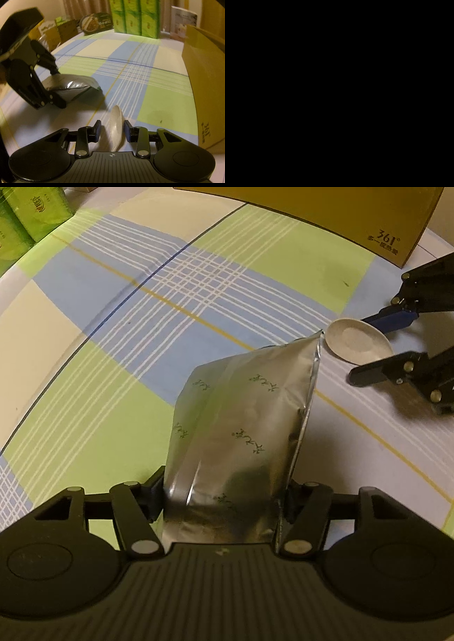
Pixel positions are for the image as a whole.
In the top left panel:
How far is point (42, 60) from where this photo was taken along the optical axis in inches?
6.58

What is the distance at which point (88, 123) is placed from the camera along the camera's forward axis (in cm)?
18.0

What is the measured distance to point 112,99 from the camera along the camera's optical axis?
0.21m

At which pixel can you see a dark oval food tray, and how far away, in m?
[97,23], 0.506 m

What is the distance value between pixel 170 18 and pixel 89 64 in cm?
45.7

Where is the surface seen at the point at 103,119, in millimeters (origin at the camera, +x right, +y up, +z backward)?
(-16, -38, -183)

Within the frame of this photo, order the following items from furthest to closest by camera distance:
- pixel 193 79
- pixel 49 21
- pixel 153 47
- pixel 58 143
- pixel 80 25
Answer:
pixel 49 21 > pixel 80 25 > pixel 153 47 > pixel 193 79 > pixel 58 143

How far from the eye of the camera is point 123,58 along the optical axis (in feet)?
1.02

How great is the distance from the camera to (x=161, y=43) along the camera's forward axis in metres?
0.38

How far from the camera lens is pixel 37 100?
126mm

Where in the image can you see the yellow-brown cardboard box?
(208, 84)

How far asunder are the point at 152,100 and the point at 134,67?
121 mm

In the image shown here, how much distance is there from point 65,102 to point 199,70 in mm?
291

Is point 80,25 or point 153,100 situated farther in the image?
point 80,25

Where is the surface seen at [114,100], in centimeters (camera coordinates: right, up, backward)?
(0.4, -0.5, -21.0)

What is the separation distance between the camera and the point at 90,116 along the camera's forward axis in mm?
189

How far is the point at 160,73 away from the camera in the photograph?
0.822ft

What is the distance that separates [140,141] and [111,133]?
0.08m

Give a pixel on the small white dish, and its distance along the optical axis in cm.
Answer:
(116,126), 14.7 cm

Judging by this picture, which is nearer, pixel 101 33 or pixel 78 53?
pixel 78 53

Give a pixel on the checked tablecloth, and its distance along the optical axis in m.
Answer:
(140, 78), 0.244 m
